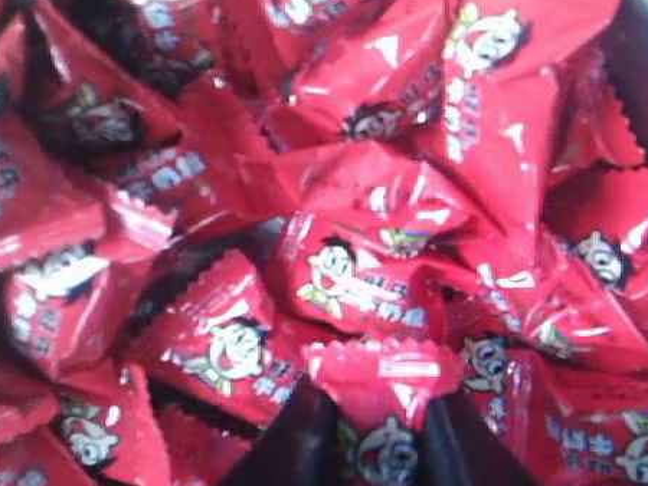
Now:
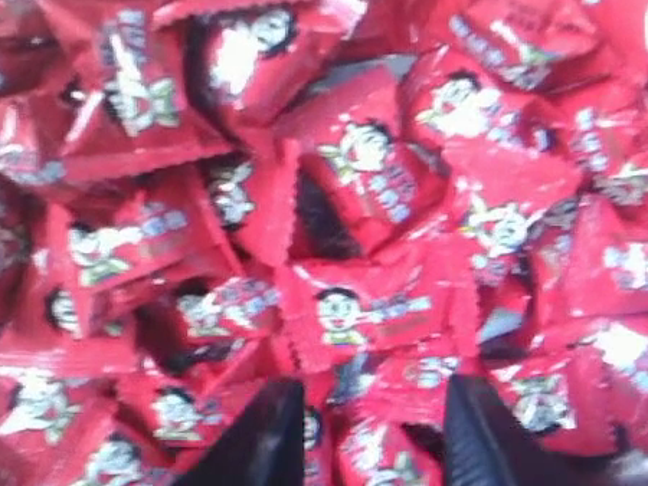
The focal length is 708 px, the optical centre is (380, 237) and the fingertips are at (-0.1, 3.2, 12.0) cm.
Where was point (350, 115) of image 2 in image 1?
[209, 319]
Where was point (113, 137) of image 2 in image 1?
out of view
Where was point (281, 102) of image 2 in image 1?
[107, 337]
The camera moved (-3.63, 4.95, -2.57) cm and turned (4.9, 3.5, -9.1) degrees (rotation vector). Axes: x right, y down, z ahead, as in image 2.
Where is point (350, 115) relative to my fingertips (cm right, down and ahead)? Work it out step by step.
Same point in image 1: (209, 319)
Lens distortion: small
Without the rotation = (209, 319) rotated by (-4.9, -3.5, 9.1) degrees = (144, 350)
Disparity in y = 350 - 115 = 235 px
Pixels from centre = 350 - 237 = 113 px
Depth = (focal length * move down - pixels from centre * move ahead) / disparity = (708 * 4.95 - 113 * (-2.57)) / 235 = (3504.6 - (-290.41)) / 235 = 3795.01 / 235 = 16.1 cm
Right of the camera = (x - centre x) * depth / focal length = (350 - 380) * 16.1 / 708 = -0.7 cm
Down from the camera = (y - centre y) * depth / focal length = (115 - 237) * 16.1 / 708 = -2.8 cm
Offset = (right, down, depth) - fingertips = (-0.7, -2.8, 16.1) - (-0.1, 3.2, 12.0) = (-0.6, -6.0, 4.1) cm
Is that point where the fingertips would close? no
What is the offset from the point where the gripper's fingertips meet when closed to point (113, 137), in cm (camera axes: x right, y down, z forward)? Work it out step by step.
Same point in image 1: out of view, so can't triangulate
Depth by eye ≈ 13.4 cm
Right of the camera = (x - centre x) * depth / focal length = (113 - 380) * 13.4 / 708 = -5.1 cm
Down from the camera = (y - centre y) * depth / focal length = (137 - 237) * 13.4 / 708 = -1.9 cm
Offset = (right, down, depth) - fingertips = (-5.1, -1.9, 13.4) - (-0.1, 3.2, 12.0) = (-5.0, -5.1, 1.4) cm
Is that point where the fingertips would close? no
